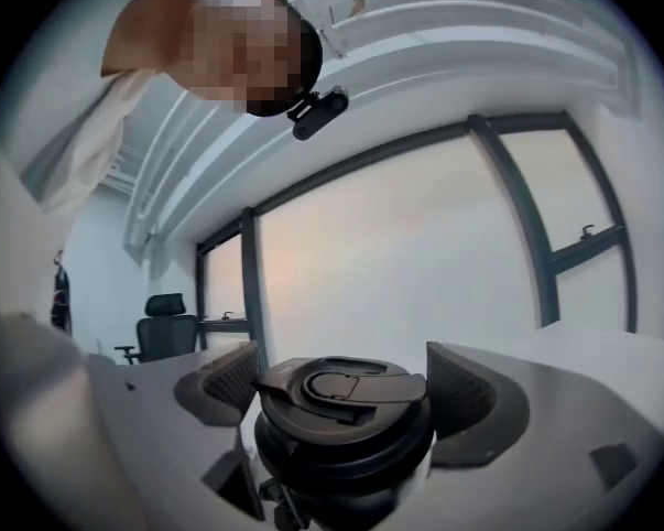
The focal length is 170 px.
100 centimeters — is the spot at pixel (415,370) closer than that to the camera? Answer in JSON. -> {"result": true}
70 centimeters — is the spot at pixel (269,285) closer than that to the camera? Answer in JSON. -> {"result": false}
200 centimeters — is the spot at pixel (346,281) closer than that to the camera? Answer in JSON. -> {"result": true}
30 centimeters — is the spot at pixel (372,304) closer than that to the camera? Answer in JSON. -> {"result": false}
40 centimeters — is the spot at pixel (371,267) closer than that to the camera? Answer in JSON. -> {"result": false}
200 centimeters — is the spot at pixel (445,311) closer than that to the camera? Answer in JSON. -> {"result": true}
